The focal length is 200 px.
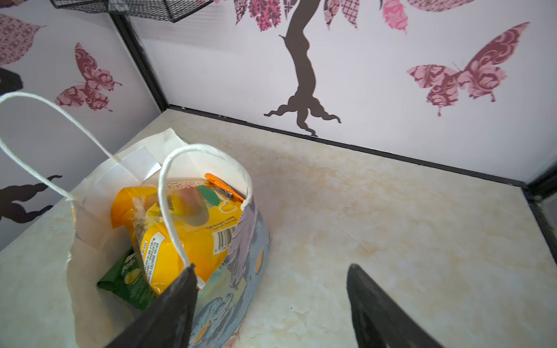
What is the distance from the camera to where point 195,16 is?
0.550 metres

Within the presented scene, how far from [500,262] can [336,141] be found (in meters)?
0.424

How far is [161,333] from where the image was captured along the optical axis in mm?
67

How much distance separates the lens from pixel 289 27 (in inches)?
19.01

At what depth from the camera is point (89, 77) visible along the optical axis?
0.589 meters

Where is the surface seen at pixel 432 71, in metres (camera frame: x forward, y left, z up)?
(0.434, -0.361, 0.195)

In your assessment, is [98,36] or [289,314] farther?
[98,36]

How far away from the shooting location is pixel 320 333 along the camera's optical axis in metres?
0.324

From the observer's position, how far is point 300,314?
34.2cm

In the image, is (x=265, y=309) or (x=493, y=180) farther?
(x=493, y=180)

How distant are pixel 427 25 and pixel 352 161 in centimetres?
31.2

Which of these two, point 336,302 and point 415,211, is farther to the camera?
point 415,211

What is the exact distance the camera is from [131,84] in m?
0.703

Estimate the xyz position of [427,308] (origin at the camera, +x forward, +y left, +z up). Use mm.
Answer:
(335, -271, -231)

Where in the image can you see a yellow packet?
(193,244)

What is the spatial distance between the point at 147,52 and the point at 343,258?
2.823 feet

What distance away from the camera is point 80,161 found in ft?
2.022

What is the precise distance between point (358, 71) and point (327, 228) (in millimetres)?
369
